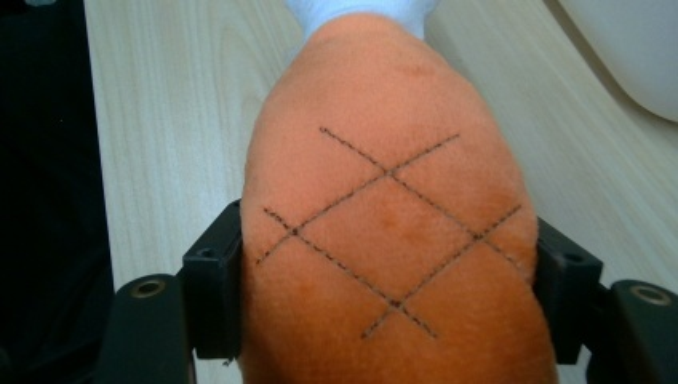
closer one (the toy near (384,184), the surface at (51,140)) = toy near (384,184)
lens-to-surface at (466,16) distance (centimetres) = 16.3
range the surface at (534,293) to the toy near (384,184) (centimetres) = 4.1
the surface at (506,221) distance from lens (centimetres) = 6.7
